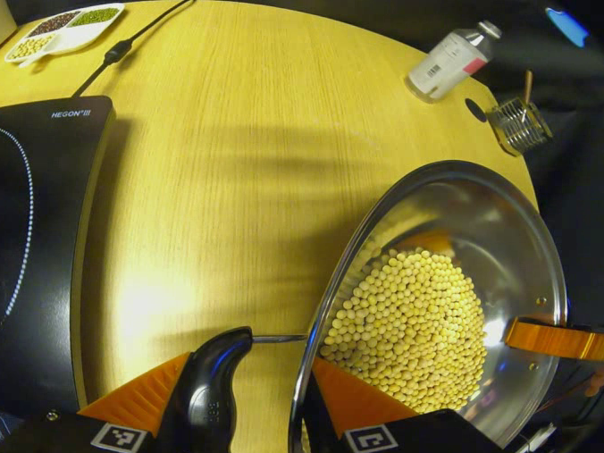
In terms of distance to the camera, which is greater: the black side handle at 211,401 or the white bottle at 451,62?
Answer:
the white bottle
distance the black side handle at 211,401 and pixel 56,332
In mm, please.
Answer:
approx. 91 millimetres
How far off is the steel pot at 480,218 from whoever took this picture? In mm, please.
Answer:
approx. 193 millimetres
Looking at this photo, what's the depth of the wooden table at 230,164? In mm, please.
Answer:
approx. 182 millimetres
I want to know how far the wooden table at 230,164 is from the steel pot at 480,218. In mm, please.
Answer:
approx. 192 millimetres
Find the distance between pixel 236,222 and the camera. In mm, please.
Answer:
approx. 174 millimetres
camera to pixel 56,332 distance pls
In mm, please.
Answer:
approx. 96 millimetres
